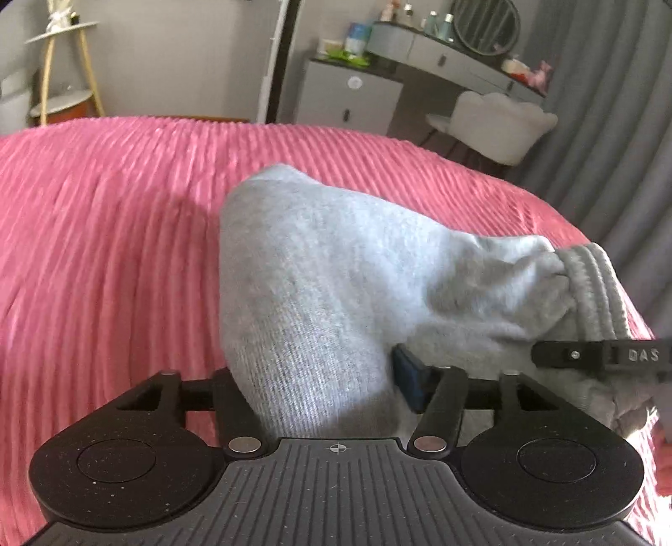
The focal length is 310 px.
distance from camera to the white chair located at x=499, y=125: 1.02 m
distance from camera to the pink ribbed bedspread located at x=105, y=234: 0.19 m
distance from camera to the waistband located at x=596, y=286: 0.16 m
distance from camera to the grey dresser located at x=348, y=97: 1.11 m
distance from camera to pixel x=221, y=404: 0.08 m
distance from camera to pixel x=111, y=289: 0.17 m
